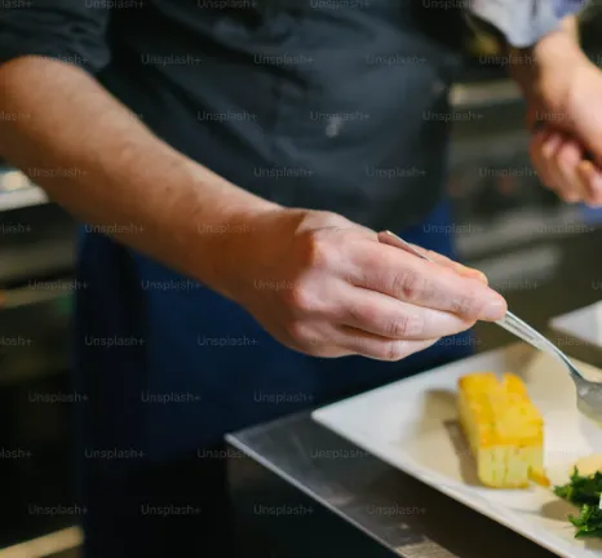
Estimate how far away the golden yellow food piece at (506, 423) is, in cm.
111.2
